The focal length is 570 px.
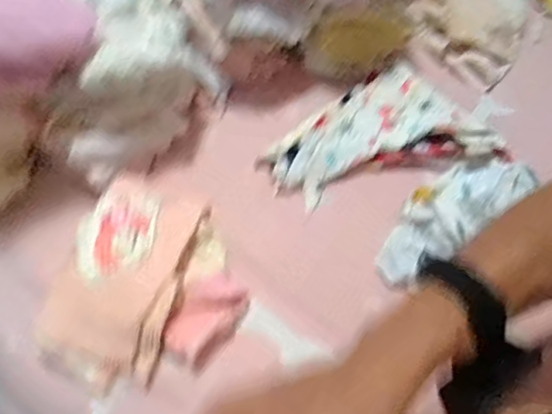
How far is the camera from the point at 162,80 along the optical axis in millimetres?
568

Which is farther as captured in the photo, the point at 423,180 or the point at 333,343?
the point at 423,180

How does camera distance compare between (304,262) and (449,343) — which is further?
(304,262)

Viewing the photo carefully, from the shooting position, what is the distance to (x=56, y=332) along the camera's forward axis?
536 mm

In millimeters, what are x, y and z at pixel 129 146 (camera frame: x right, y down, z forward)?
(-144, -61, 586)

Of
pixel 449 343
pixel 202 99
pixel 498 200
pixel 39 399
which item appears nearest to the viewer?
pixel 449 343

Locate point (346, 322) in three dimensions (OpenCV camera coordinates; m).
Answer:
(0.067, 0.107, 0.537)

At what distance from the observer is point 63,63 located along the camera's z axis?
526mm

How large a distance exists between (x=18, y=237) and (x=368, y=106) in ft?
1.293

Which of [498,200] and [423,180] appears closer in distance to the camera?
[498,200]

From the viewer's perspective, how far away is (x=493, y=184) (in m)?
0.546

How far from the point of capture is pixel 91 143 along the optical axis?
0.574 meters

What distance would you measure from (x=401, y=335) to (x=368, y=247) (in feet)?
0.795

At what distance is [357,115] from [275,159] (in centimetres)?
10.5

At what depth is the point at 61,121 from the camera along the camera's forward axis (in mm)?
573

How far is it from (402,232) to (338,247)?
0.223 feet

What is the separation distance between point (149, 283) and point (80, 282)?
0.191ft

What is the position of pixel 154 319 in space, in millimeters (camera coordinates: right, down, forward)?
(-105, 99, 528)

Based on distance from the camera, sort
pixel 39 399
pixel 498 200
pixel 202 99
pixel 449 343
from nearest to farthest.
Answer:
1. pixel 449 343
2. pixel 498 200
3. pixel 39 399
4. pixel 202 99

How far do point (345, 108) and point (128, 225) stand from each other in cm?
26.3

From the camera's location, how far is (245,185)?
24.03 inches

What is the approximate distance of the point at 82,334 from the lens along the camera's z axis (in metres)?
0.535

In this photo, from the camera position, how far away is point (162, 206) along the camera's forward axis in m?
0.586
